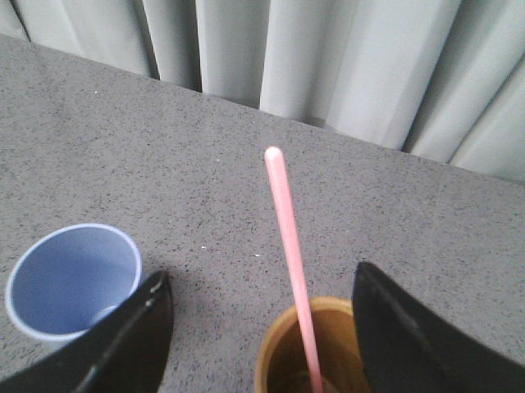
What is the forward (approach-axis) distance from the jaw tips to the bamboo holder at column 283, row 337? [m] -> 0.080 meters along the approach axis.
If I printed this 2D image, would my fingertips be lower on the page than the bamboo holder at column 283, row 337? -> No.
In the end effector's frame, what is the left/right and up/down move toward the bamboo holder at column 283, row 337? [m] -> You'd move 0.009 meters to the right and 0.084 meters down.
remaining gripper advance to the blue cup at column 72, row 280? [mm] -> It's 149 millimeters.
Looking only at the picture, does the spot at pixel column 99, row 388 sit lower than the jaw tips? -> Yes.
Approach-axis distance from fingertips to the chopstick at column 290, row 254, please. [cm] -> It's 8.0 centimeters.
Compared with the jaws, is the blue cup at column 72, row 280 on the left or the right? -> Left!
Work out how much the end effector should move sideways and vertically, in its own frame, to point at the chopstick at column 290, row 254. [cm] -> The alignment correction needed for the chopstick at column 290, row 254 in the gripper's own frame is 1.2 centimeters to the right and 3.2 centimeters down.
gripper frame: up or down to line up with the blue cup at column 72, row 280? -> In the gripper frame, pointing straight at the blue cup at column 72, row 280 requires the gripper to move down.
